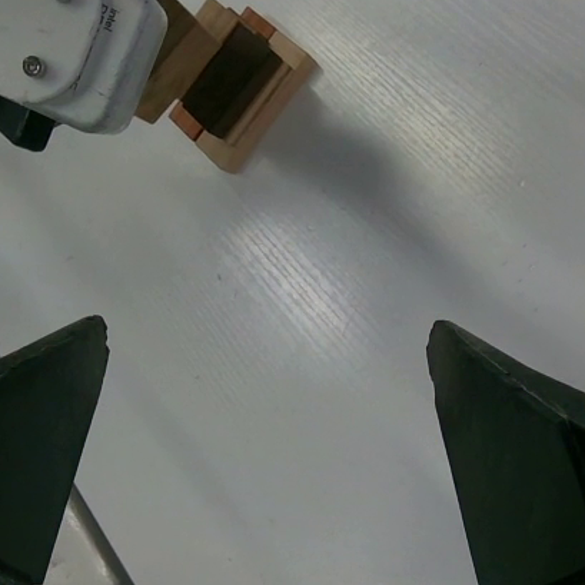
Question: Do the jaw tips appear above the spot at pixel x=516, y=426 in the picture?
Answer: yes

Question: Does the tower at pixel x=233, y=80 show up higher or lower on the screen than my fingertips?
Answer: higher

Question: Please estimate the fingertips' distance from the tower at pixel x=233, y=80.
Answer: 214 millimeters

